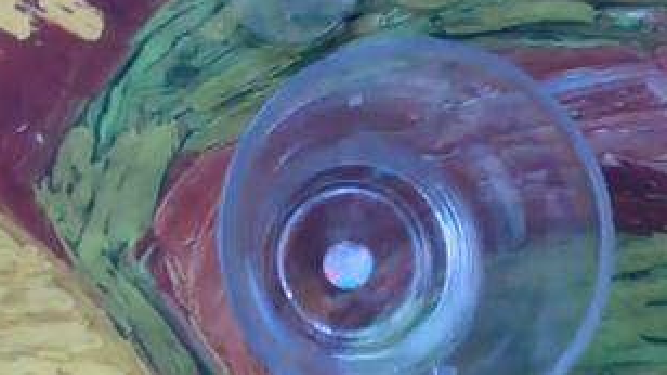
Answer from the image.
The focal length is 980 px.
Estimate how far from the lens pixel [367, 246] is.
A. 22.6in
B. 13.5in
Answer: B
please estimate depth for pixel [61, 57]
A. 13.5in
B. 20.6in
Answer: A
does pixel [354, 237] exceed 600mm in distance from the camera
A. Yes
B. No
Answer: B
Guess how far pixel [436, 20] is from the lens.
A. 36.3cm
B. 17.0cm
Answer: A
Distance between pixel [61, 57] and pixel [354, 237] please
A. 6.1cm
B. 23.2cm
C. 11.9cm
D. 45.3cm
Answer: C
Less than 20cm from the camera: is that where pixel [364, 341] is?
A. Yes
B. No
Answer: B
